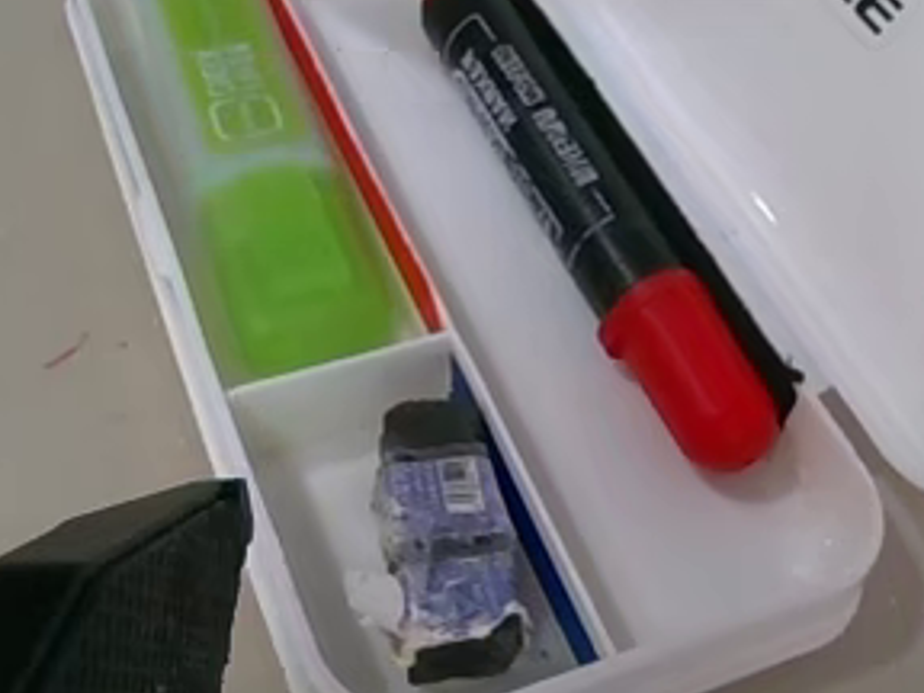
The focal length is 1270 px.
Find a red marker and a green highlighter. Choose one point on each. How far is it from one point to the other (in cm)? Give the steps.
Red marker: pixel (662, 322), depth: about 20.6 cm
Green highlighter: pixel (306, 280), depth: about 20.5 cm
Difference across the image: about 5.8 cm
Depth difference = 20.6 - 20.5 = 0.1 cm
Distance = sqrt(difference across the image^2 + depth difference^2) = sqrt(5.8^2 + 0.1^2) = 5.8 cm
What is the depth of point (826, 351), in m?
0.205
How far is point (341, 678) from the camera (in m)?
0.181
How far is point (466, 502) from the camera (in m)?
0.182
